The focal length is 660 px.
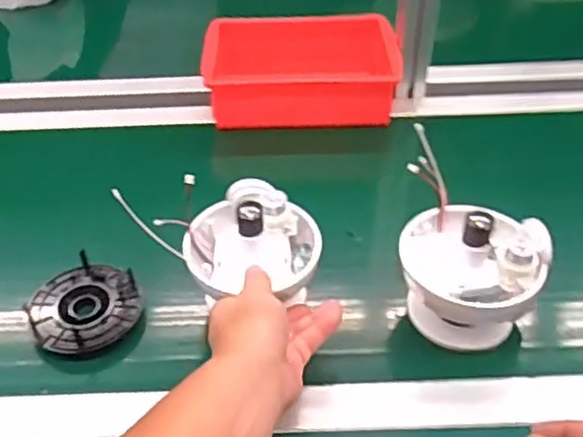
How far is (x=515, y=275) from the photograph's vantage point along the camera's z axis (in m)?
0.537

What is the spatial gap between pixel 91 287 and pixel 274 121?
12.79 inches

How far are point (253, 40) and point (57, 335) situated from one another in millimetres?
499

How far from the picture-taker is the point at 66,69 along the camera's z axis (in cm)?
124.1

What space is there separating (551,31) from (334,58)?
2.775ft

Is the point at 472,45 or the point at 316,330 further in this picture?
the point at 472,45

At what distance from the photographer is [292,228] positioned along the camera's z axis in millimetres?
593

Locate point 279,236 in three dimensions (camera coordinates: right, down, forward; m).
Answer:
(-0.011, 0.016, 0.582)

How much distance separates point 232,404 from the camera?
0.403 m

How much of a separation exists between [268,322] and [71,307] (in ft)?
0.775

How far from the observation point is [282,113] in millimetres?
813

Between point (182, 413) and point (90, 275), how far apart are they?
27.1 cm

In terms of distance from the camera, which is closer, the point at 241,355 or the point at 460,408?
the point at 241,355

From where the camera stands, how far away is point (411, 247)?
56.3 centimetres

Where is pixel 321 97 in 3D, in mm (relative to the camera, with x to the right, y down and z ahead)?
(37, -147, 803)

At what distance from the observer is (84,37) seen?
1223 mm

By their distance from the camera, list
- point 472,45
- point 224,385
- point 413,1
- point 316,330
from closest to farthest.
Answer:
point 224,385
point 316,330
point 413,1
point 472,45

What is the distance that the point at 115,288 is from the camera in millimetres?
611

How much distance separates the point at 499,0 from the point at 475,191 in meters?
0.574

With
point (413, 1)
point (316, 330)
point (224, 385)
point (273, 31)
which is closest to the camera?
point (224, 385)

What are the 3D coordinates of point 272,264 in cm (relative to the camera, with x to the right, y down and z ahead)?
(-1.6, 3.9, 56.0)

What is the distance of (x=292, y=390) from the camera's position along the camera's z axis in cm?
45.4
